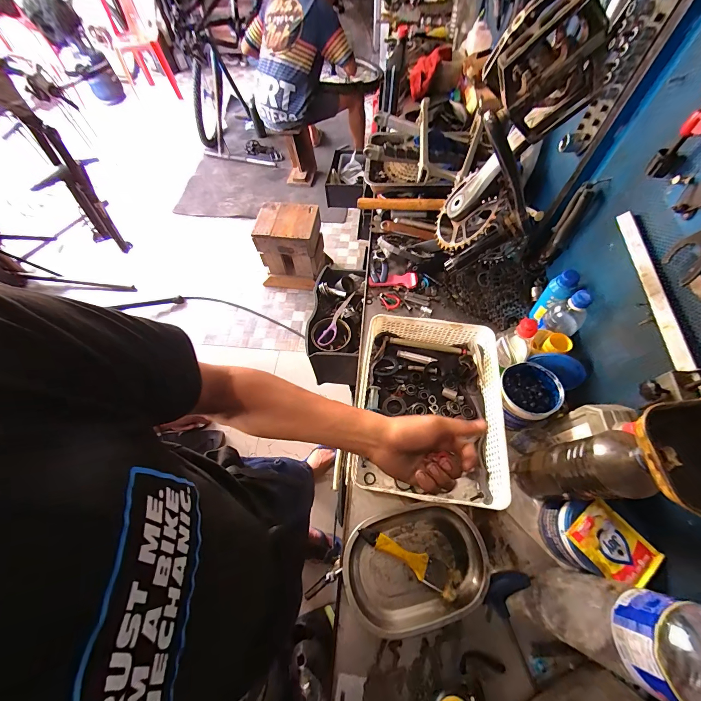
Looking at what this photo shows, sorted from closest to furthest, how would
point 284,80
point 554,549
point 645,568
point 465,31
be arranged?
point 645,568, point 554,549, point 465,31, point 284,80

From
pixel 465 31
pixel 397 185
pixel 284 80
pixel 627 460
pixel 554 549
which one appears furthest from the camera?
pixel 284 80

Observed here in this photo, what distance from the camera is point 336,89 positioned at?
1.785m

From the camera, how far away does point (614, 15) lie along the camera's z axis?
530 mm

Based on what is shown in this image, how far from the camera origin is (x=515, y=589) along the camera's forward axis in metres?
0.464

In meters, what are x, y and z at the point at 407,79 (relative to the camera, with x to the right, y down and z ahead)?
(0.220, -1.044, 1.177)

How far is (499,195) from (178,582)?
57.7 cm

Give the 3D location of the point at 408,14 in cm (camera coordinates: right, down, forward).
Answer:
(30.3, -175.1, 159.5)

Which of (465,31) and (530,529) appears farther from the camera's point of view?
(465,31)

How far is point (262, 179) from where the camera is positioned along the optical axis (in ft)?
7.430

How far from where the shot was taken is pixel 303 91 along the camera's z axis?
1799 millimetres

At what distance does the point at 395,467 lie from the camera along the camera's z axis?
0.392m

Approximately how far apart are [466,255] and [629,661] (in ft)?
1.712

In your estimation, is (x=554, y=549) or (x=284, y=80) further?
(x=284, y=80)

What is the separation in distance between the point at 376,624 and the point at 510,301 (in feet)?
2.142

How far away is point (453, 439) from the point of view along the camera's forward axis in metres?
0.392

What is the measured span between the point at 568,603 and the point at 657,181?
0.638 m

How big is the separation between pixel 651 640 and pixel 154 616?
0.418 metres

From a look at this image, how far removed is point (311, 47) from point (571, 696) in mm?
2437

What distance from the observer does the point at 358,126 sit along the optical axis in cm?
235.7

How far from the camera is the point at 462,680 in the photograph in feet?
1.404

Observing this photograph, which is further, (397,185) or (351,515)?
(397,185)

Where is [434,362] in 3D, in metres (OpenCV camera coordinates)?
(0.174, 0.025, 0.635)
